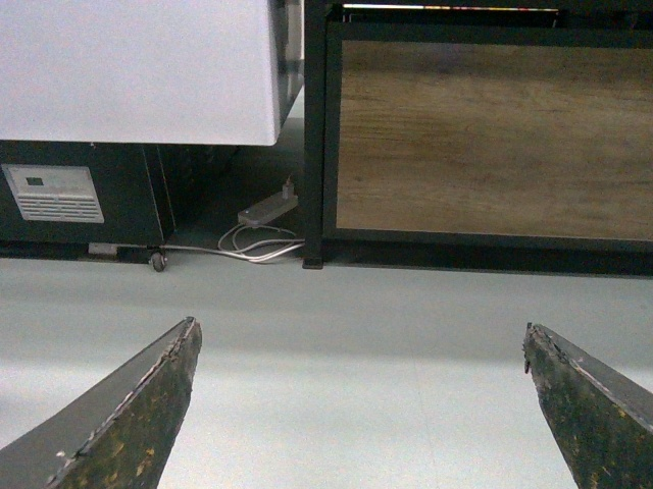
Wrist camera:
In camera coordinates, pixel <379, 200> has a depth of 934 millimeters.
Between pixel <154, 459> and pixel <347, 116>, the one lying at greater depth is pixel <347, 116>.
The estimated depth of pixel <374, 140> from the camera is 861 millimeters.
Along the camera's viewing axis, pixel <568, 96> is 794 millimeters out.
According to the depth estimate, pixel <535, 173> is 870 millimeters from the camera.
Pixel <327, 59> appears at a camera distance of 784 millimeters.
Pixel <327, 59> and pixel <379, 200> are 319 millimeters apart.
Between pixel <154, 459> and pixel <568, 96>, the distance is 944 millimeters.
